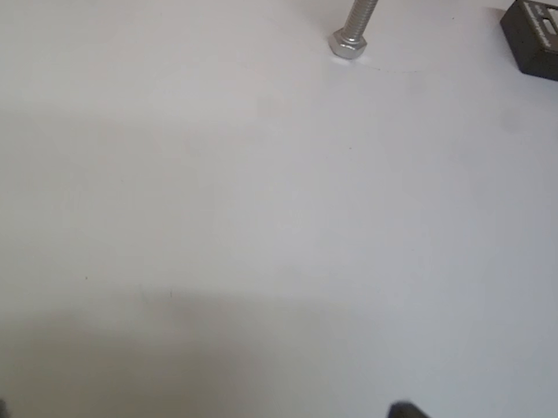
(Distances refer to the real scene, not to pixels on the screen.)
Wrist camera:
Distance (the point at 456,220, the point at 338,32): 0.14 m.
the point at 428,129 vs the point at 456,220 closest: The point at 456,220.
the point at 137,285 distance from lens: 0.16 m.
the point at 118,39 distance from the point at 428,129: 0.21 m.
